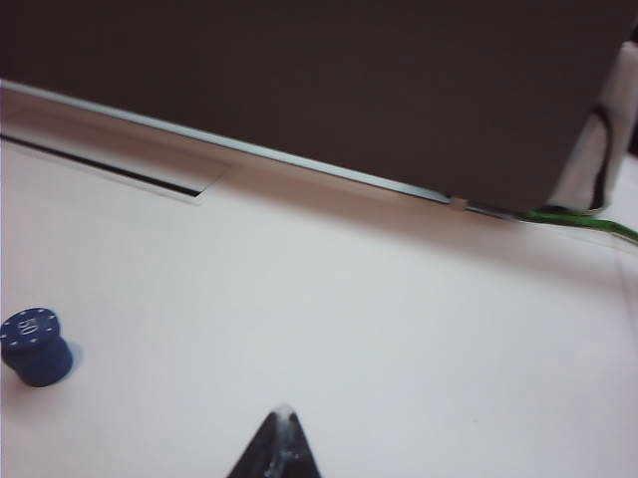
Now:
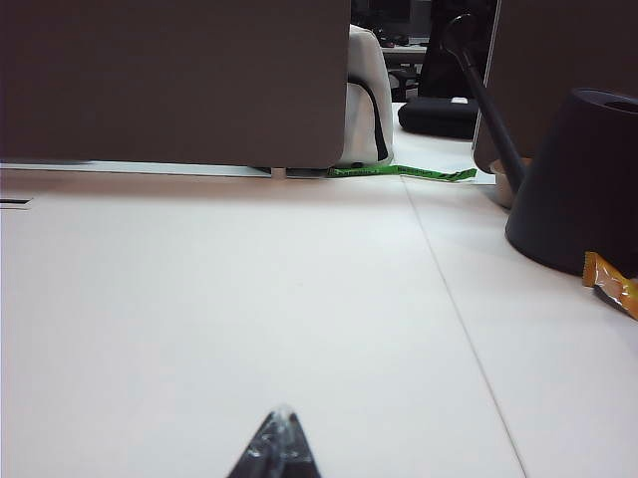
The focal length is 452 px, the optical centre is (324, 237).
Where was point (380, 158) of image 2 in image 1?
[591, 207]
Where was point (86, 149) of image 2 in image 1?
[260, 135]
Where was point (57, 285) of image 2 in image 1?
[218, 339]
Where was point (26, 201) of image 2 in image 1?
[198, 193]
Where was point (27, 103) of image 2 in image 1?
[212, 77]
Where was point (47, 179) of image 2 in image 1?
[218, 160]
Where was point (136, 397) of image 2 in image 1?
out of view
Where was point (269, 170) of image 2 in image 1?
[449, 197]
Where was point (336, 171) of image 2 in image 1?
[529, 214]
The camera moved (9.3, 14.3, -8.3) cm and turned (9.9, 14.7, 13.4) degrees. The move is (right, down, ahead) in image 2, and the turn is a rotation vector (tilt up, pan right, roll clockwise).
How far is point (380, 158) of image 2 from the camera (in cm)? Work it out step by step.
Match in image 1: (591, 207)
Lens distortion: small
Without the rotation = (591, 207) rotated by (-9.9, -14.7, -13.4) degrees = (448, 242)
Shift in y = 242 − 158 = 84 px
Pixels from centre = 242 − 237 = 5 px
Depth = (focal length × move down − pixels from centre × move ahead) ÷ shift = (452 × 14.3 − 5 × (-8.3)) ÷ 84 = (6463.6 − (-41.5)) ÷ 84 = 6505.1 ÷ 84 = 77.4 cm
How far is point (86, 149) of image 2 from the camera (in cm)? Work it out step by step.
Match in image 1: (260, 135)
Lens distortion: small
Without the rotation = (260, 135) rotated by (-9.9, -14.7, -13.4) degrees = (123, 242)
Shift in y = 242 − 149 = 93 px
Pixels from centre = 242 − 237 = 5 px
Depth = (focal length × move down − pixels from centre × move ahead) ÷ shift = (452 × 14.3 − 5 × (-8.3)) ÷ 93 = (6463.6 − (-41.5)) ÷ 93 = 6505.1 ÷ 93 = 69.9 cm
